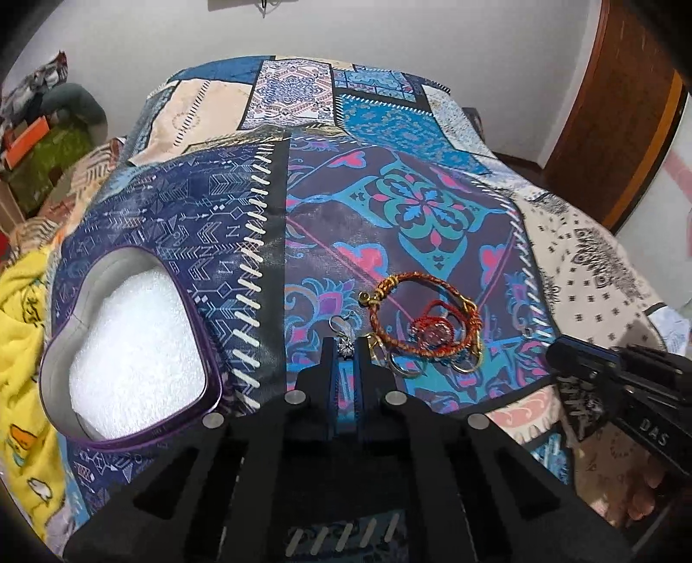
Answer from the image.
What's the distance to the point at (375, 215) from the camera position?
[A] 6in [B] 12in [C] 4in
=> [A] 6in
How far are the point at (494, 112) and the point at (155, 137) from each other?
[A] 140in [B] 36in [C] 71in [D] 18in
=> [C] 71in
Judging from the image, how far is the point at (506, 333) from the point at (375, 215)?
[A] 2in [B] 5in
=> [B] 5in
